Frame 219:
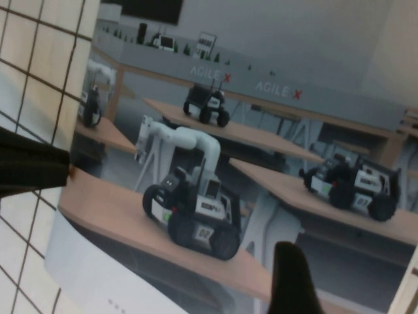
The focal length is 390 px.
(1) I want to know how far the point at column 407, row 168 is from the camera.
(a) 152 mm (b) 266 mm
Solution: (a)
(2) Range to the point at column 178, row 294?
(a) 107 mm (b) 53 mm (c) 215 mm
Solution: (c)
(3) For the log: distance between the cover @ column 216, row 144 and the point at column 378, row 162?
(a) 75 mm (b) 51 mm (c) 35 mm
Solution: (a)
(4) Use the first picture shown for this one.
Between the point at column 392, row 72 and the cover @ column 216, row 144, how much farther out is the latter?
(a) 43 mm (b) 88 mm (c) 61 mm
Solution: (a)
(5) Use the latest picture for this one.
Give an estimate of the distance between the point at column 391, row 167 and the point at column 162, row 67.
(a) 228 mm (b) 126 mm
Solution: (b)
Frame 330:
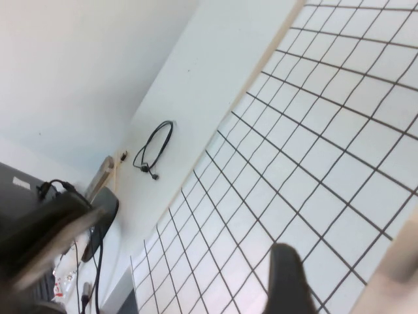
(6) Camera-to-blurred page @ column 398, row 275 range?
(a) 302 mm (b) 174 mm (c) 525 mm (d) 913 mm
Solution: (a)
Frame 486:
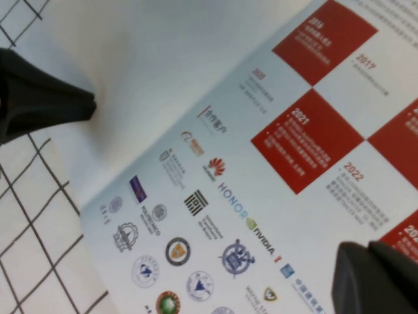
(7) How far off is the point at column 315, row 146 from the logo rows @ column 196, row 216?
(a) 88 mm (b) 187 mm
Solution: (a)
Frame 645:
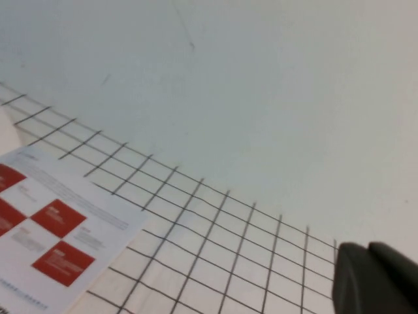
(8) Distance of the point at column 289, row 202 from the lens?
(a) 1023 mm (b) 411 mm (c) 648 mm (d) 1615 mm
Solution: (c)
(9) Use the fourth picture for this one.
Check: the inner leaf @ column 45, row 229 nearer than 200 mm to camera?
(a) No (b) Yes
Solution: (a)
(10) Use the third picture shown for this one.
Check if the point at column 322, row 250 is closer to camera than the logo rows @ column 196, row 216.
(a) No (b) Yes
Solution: (b)
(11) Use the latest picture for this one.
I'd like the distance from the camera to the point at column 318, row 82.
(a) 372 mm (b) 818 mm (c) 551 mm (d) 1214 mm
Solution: (c)
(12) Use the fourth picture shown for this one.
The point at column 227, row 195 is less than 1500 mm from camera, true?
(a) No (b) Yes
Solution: (b)
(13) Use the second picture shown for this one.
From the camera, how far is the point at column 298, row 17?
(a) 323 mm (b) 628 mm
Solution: (b)
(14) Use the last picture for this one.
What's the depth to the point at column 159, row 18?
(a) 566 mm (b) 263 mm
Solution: (a)
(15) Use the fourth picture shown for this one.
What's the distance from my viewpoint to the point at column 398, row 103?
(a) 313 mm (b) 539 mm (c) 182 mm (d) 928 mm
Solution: (b)
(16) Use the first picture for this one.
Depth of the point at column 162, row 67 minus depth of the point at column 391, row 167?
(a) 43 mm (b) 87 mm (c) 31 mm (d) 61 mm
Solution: (d)
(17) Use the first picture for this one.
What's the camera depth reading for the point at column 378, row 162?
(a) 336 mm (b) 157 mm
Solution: (b)
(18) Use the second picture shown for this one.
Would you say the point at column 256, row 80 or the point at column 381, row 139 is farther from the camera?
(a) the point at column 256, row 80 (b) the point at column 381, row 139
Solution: (a)
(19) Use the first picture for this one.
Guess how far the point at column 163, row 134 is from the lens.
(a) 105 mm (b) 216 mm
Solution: (b)
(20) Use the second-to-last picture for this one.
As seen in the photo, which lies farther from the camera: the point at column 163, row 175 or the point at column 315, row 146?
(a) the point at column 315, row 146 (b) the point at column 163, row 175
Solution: (b)
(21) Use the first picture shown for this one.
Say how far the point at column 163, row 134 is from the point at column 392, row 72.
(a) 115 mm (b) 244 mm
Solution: (a)
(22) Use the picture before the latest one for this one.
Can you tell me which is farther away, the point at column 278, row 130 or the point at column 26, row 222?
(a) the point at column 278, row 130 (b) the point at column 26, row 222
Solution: (b)
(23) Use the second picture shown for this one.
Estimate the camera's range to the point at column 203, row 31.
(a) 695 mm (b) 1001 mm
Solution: (b)
